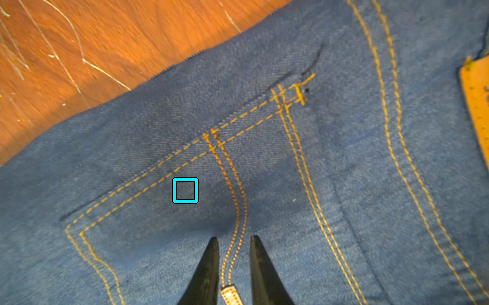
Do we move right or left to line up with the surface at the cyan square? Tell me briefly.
The answer is left.
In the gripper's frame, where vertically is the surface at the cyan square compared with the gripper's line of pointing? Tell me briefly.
Jog 0.019 metres up.
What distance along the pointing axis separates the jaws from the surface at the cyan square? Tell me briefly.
0.021 metres forward.
